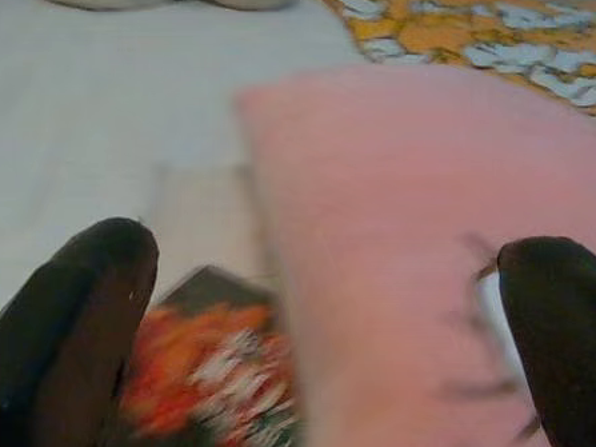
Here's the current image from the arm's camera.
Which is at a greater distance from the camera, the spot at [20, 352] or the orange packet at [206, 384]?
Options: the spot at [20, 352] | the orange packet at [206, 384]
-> the orange packet at [206, 384]
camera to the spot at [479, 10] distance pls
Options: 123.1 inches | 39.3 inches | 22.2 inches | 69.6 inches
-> 39.3 inches
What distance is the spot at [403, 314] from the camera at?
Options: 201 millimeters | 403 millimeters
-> 201 millimeters
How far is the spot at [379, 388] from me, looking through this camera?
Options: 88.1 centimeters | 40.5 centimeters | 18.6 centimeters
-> 18.6 centimeters
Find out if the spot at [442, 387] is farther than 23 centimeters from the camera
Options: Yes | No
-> No
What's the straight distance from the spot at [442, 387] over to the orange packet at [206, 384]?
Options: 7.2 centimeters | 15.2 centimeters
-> 15.2 centimeters
